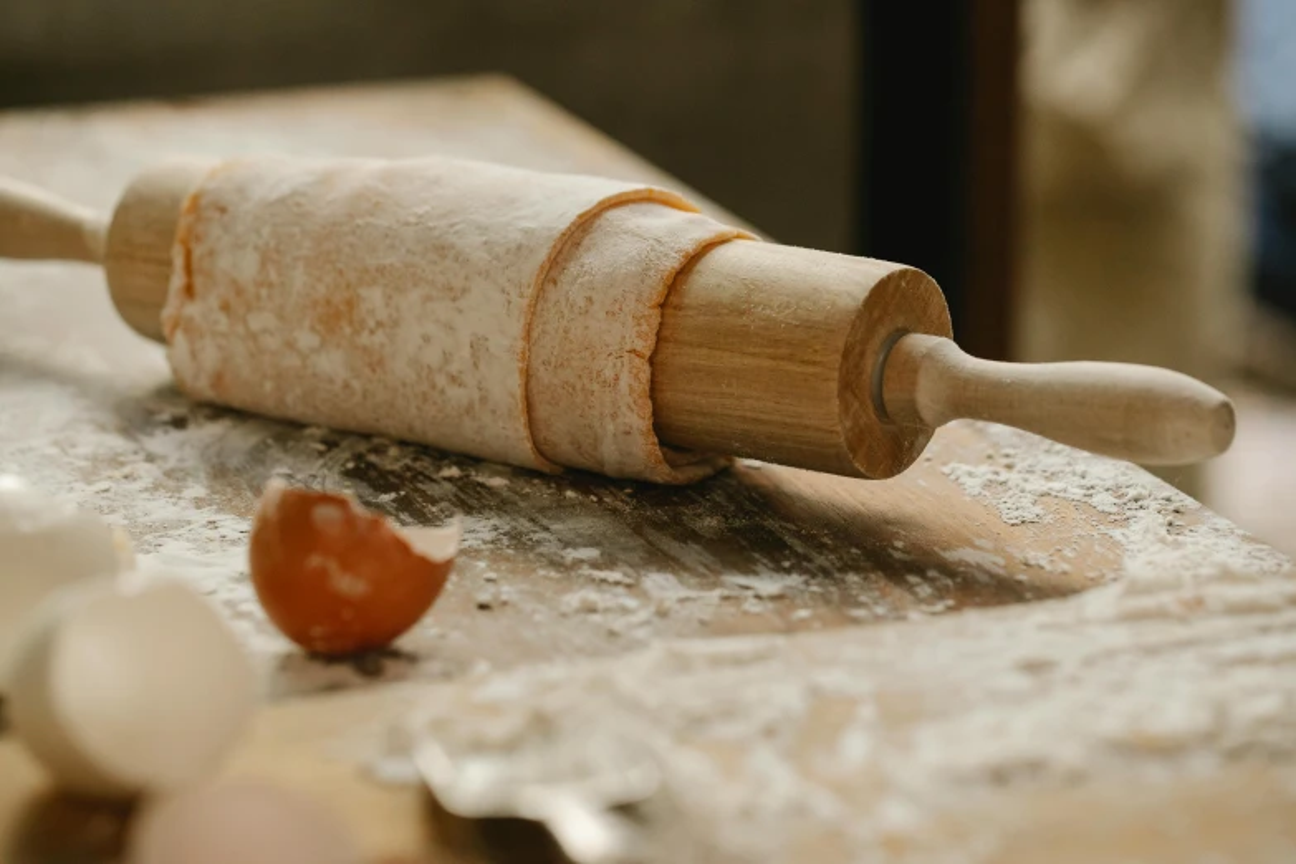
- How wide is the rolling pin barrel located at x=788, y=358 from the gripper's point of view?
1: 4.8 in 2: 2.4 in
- 2
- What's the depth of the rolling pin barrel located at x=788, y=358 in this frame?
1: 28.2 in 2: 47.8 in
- 1
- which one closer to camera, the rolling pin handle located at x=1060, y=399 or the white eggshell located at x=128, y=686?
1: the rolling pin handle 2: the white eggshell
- 2
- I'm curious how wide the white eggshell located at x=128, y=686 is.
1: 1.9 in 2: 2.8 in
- 1
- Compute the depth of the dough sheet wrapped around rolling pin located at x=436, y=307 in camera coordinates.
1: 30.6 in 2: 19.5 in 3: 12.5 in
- 1
